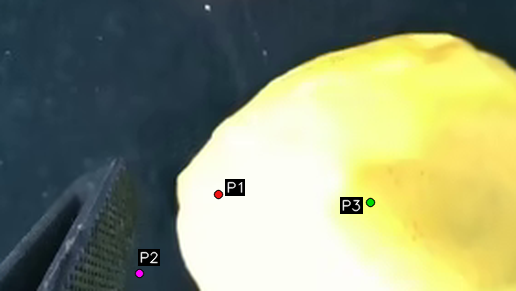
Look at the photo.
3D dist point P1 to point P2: 62 millimetres
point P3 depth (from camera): 91 millimetres
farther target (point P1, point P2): point P2
